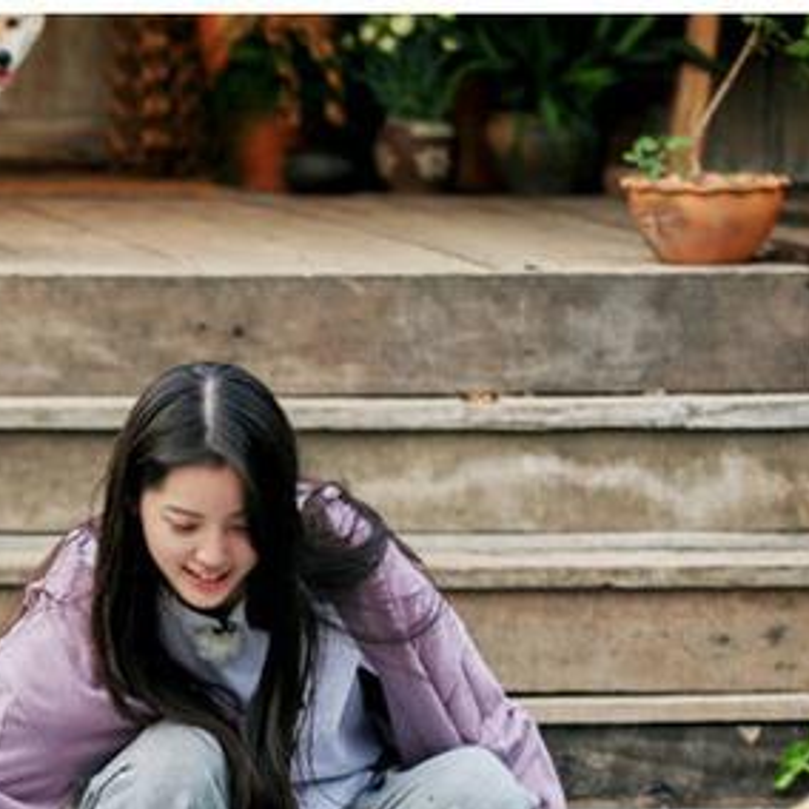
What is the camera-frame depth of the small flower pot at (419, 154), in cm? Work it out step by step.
Opposite edges: (374, 154), (453, 154)
Real size across the view ~ 21.8 cm
Size in the image = 453 - 374 = 79 px
Focal length ~ 3410 px
Distance from the camera = focal length * real size / size in the image = 3410 * 21.8 / 79 = 941.0 cm
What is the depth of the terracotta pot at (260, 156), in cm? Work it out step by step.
Opposite edges: (264, 111), (264, 193)
Real size across the view ~ 22.9 cm
Size in the image = 193 - 111 = 82 px
Distance from the camera = focal length * real size / size in the image = 3410 * 22.9 / 82 = 952.3 cm
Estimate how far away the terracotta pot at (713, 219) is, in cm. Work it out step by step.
Opposite edges: (619, 187), (787, 187)
Real size across the view ~ 36.0 cm
Size in the image = 787 - 619 = 168 px
Distance from the camera = focal length * real size / size in the image = 3410 * 36.0 / 168 = 730.7 cm
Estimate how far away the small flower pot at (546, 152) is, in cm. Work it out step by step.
Opposite edges: (484, 139), (595, 140)
Real size across the view ~ 30.5 cm
Size in the image = sqrt((595 - 484)**2 + (140 - 139)**2) = 111 px
Distance from the camera = focal length * real size / size in the image = 3410 * 30.5 / 111 = 937.0 cm
